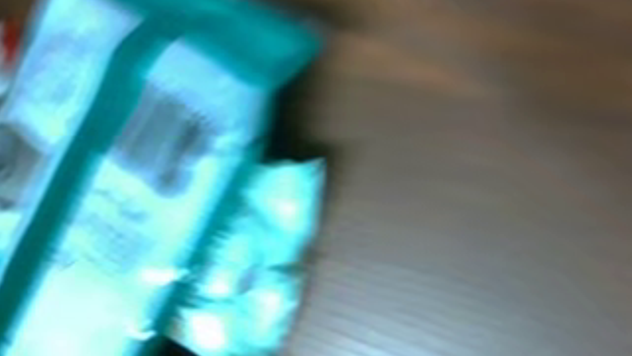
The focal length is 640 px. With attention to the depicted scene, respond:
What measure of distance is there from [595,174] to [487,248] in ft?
0.122

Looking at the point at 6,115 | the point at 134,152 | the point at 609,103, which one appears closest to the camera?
the point at 609,103

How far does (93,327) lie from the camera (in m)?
0.212

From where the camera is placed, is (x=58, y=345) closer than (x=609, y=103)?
No

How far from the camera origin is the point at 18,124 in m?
0.248

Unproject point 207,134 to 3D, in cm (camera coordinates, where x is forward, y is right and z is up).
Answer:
(20.5, -3.5, 1.4)

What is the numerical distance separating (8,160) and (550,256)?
7.94 inches

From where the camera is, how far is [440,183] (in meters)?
0.211

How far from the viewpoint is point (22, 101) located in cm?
25.1

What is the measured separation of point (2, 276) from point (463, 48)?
18.7 cm

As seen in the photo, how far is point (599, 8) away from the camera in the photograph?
7.66 inches

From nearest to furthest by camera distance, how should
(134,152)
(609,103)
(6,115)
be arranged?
1. (609,103)
2. (134,152)
3. (6,115)

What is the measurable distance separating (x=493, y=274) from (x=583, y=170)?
0.132 feet

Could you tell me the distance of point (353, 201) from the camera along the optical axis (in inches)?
8.78

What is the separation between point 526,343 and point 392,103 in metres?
0.087

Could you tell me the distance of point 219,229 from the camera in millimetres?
210

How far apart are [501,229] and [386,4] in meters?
0.081

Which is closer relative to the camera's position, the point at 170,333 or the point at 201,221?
the point at 201,221

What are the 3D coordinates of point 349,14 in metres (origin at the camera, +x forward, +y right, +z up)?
(0.224, 0.011, 0.055)

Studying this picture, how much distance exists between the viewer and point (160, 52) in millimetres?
220

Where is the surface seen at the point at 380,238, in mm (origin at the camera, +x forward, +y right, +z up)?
(219, 21, -21)

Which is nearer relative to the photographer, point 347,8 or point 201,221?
point 201,221

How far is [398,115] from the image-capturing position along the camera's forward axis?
0.217 metres
